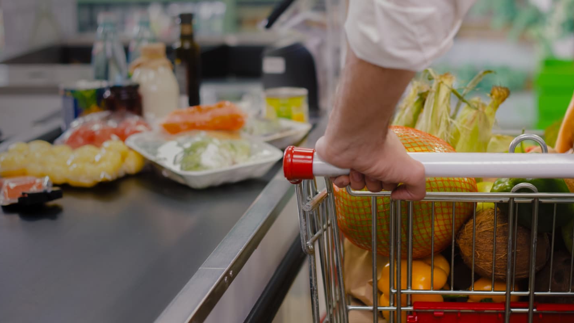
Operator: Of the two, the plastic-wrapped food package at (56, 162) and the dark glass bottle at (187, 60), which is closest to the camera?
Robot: the plastic-wrapped food package
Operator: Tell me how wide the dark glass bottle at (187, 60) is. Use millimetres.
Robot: 62 millimetres
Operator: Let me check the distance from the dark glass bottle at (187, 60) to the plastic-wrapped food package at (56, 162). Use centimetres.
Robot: 60.6 centimetres
